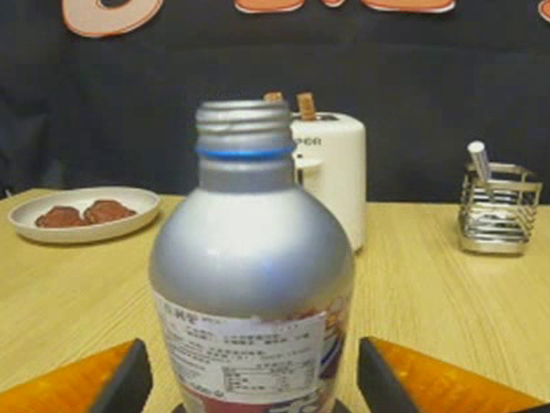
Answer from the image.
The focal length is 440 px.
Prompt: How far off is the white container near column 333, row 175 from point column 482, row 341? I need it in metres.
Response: ~0.214 metres

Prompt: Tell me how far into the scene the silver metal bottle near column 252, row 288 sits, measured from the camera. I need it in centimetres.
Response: Maybe 12.6 centimetres.

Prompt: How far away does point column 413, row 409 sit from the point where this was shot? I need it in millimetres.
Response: Somewhere near 101 millimetres.

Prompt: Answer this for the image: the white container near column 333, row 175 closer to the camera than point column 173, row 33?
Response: Yes.

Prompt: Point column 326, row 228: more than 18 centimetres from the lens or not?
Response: No.

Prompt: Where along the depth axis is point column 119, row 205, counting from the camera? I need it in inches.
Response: Maybe 22.7 inches.

